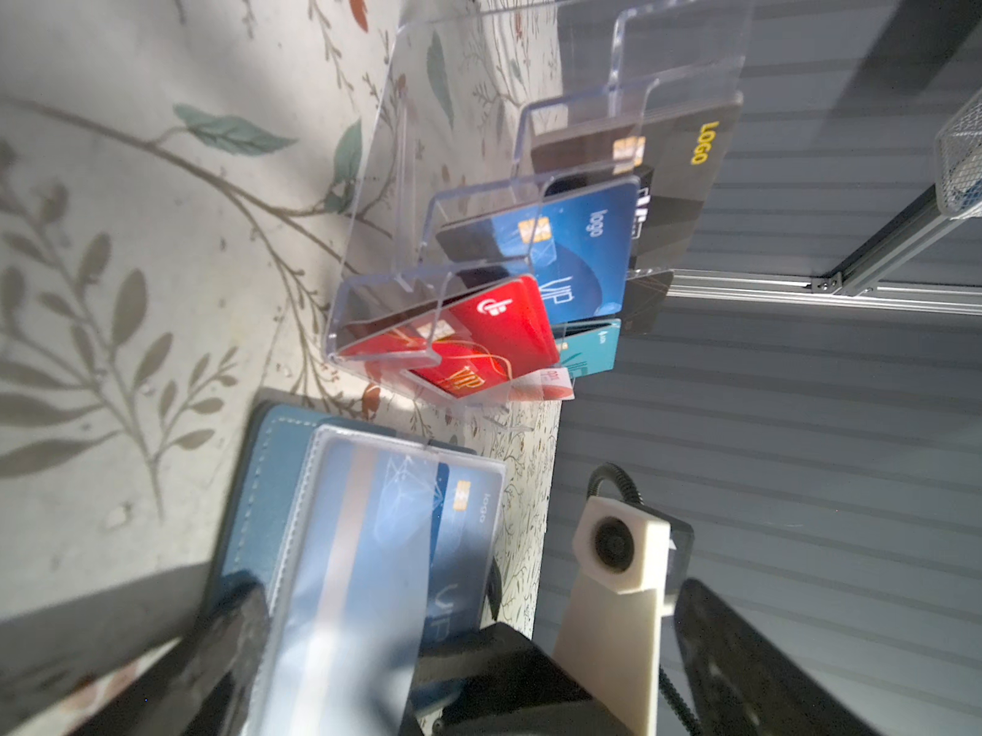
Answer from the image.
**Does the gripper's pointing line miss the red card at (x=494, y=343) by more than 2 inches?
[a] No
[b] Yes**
a

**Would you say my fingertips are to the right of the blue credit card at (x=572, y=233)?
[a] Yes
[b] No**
b

